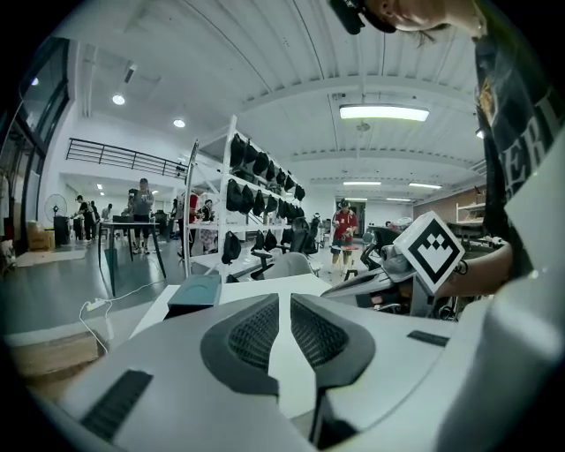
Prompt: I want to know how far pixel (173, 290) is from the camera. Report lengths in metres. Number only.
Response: 0.48

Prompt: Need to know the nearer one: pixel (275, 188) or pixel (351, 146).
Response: pixel (275, 188)

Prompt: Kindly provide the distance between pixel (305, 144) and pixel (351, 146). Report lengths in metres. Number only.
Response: 1.06

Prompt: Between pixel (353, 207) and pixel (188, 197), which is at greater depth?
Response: pixel (353, 207)

